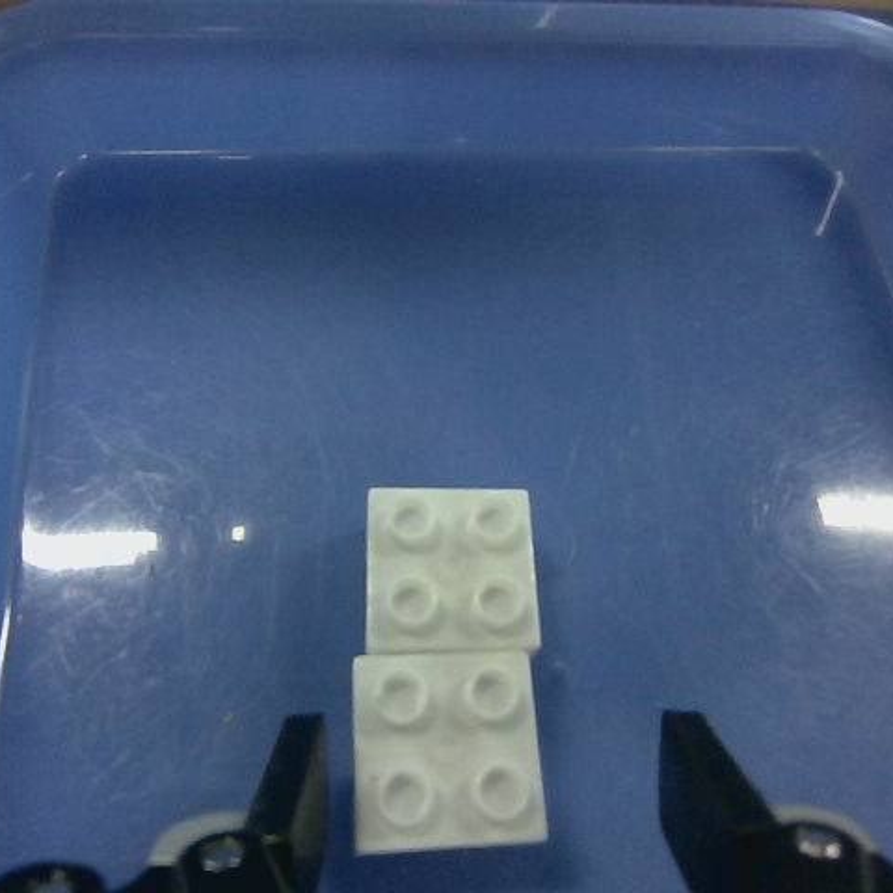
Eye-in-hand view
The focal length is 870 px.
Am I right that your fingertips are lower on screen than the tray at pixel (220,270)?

Yes.

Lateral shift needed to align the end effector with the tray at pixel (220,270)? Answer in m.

Left 0.063 m.

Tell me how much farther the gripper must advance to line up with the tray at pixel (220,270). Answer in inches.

Approx. 2.5 in.

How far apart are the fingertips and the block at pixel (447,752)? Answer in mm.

Approx. 15 mm.

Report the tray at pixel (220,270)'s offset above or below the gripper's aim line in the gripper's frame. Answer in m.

Up 0.095 m.

